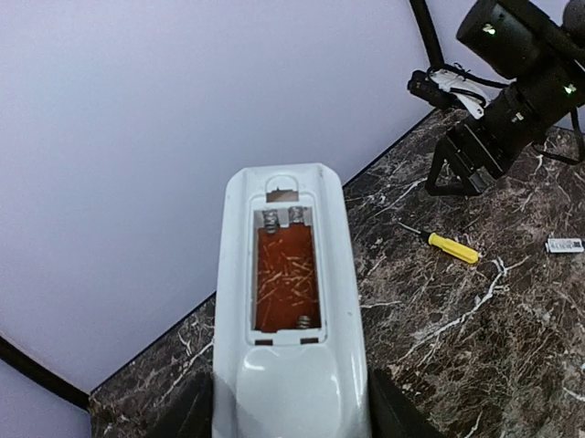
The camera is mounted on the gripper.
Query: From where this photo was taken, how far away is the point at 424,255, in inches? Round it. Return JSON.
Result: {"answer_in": 17}
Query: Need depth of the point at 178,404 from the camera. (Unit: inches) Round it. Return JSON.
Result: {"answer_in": 3}
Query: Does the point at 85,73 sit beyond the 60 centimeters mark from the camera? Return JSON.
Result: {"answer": false}
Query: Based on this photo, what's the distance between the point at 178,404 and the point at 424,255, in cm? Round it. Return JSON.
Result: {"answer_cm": 43}
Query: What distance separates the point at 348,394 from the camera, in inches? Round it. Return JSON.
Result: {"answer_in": 3}
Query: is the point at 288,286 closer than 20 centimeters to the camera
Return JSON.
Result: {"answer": true}
